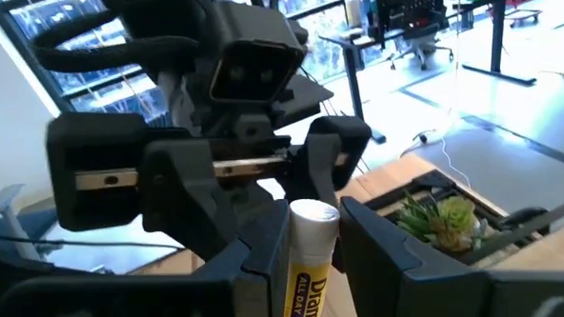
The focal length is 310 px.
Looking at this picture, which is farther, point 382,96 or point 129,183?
point 382,96

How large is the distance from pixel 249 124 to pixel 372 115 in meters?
2.766

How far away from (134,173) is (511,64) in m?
3.590

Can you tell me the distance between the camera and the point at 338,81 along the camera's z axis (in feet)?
11.255

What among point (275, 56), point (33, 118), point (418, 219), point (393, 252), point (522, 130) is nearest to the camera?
point (393, 252)

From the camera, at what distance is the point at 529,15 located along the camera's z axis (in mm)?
3374

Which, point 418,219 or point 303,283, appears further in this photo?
point 418,219

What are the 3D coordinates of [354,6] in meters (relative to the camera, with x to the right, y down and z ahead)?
(0.573, -1.198, 2.397)

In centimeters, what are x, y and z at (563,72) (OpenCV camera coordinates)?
(231.4, -70.5, 247.0)

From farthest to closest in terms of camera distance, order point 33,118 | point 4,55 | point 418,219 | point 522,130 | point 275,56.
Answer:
point 33,118 > point 4,55 > point 522,130 > point 418,219 > point 275,56

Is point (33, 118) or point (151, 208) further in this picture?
point (33, 118)

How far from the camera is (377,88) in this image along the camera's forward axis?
3248mm

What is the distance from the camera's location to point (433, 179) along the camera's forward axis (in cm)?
62.8

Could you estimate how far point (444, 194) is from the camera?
0.585 metres

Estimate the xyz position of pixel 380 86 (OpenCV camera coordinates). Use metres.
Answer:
(1.046, -0.768, 3.247)

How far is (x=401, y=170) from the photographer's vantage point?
0.712m

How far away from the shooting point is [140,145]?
0.140 metres

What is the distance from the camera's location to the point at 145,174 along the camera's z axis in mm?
139

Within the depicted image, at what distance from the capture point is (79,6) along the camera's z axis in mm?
2695

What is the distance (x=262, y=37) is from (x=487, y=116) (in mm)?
2666

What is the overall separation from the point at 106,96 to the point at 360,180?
10.363 feet

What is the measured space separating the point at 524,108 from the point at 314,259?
2846 millimetres

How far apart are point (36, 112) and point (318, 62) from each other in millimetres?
2736
